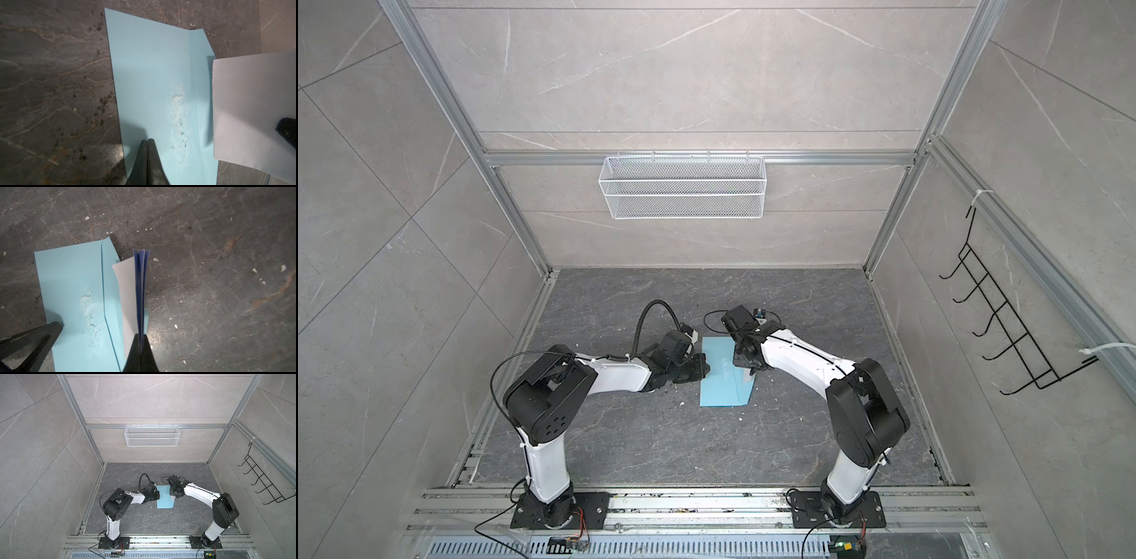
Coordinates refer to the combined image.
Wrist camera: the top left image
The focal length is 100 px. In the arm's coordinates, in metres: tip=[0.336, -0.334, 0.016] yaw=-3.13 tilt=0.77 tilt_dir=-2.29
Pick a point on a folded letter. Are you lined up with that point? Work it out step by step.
Folded letter: at (250, 104)
Going straight down, the gripper lands at: (145, 146)
Error right in the image ~ 0.118 m
Error up in the image ~ 0.034 m
Image right, in the arm's axes = (cos(yaw), sin(yaw)) = (cos(-3.13), sin(-3.13)) = (-1.000, -0.012)
Image up, in the arm's axes = (-sin(yaw), cos(yaw)) = (0.012, -1.000)
Move = error right * image right + error up * image up = 0.118 * (-1.000, -0.012) + 0.034 * (0.012, -1.000) = (-0.118, -0.035) m
Goal = tip + move = (0.336, -0.334) + (-0.118, -0.035) = (0.218, -0.369) m
Distance to move = sqrt((-0.118)**2 + (-0.035)**2) = 0.123 m
Lined up (within 0.02 m)? 0.123 >= 0.02, so no
